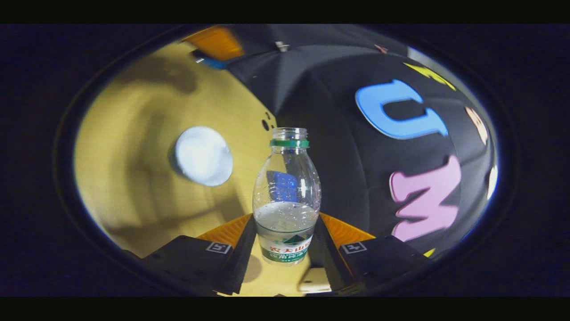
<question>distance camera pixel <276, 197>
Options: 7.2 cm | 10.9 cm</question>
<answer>10.9 cm</answer>
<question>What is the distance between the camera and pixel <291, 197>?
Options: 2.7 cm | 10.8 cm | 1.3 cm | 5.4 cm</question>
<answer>10.8 cm</answer>
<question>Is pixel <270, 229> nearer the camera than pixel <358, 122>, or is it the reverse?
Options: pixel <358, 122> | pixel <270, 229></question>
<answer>pixel <270, 229></answer>
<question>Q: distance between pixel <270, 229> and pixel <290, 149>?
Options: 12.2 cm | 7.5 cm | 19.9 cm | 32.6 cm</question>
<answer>7.5 cm</answer>
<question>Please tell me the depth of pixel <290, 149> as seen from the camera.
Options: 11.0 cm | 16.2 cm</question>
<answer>11.0 cm</answer>
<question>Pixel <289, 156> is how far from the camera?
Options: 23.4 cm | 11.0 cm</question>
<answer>11.0 cm</answer>
